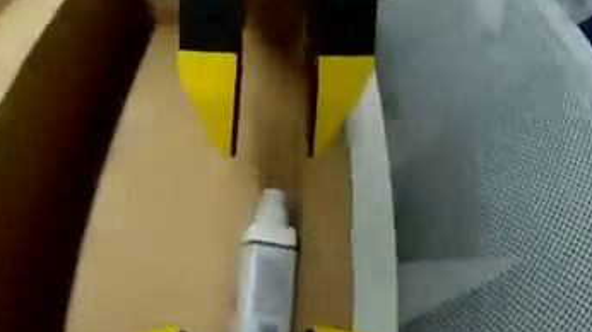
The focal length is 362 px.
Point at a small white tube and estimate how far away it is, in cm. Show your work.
Location: (264, 298)
Edges: (238, 290), (293, 298)
Size in pixels = √((293 - 238)² + (298 - 290)²) = 56 px
Actual size ≈ 2.7 cm
Depth = focal length × actual size / size in pixels = 362 × 2.7 / 56 = 17.5 cm
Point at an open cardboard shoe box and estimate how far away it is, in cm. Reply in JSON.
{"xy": [12, 158], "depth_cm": 14.5}
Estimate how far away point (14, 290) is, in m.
0.147
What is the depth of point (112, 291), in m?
0.184
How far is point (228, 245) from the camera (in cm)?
20.9
